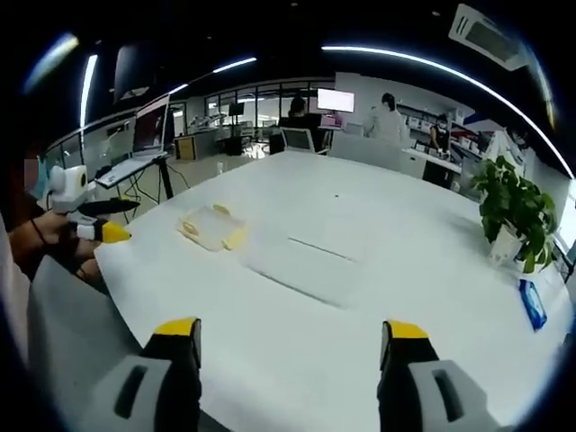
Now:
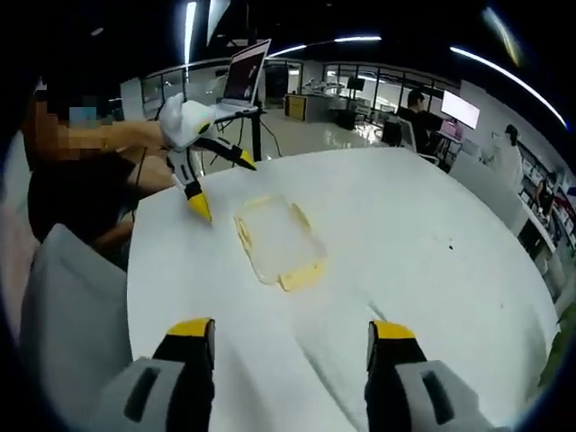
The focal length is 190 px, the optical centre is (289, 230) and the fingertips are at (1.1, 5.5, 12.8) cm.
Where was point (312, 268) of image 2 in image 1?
[240, 232]
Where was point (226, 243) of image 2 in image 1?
[178, 242]
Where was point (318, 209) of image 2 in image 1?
[235, 203]
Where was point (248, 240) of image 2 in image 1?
[195, 232]
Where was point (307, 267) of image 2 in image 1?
[237, 233]
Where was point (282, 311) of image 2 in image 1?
[232, 262]
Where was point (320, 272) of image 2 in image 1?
[248, 233]
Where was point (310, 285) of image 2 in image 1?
[243, 242]
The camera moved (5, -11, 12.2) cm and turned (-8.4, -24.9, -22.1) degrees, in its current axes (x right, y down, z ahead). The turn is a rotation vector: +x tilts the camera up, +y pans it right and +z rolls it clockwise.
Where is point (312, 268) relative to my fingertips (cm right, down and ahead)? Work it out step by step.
Same point in image 1: (240, 232)
Lens distortion: small
Without the rotation = (240, 232) rotated by (8.4, 24.9, 22.1) degrees = (330, 202)
Parallax in y = 202 - 268 = -66 px
Pixels from centre = 202 - 230 = -28 px
Depth = (focal length * move down - pixels from centre * move ahead) / parallax = (190 * (-11) - (-28) * 12.2) / (-66) = (-2090 - (-341.6)) / (-66) = -1748.4 / (-66) = 26.5 cm
Right of the camera ≈ 3.3 cm
Down from the camera ≈ 5.5 cm
From the fingertips = (right, down, depth) - fingertips = (3.3, 5.5, 26.5) - (1.1, 5.5, 12.8) = (2.2, 0.0, 13.7) cm
Between the fingers? no
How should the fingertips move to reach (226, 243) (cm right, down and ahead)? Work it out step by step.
Same point in image 1: (178, 242)
Lens distortion: too large to triangulate
Depth ≈ 29.4 cm
Right of the camera ≈ -10.2 cm
Down from the camera ≈ 2.1 cm
From the fingertips = (right, down, depth) - fingertips = (-10.2, 2.1, 29.4) - (1.1, 5.5, 12.8) = (-11.3, -3.4, 16.6) cm
Between the fingers? no
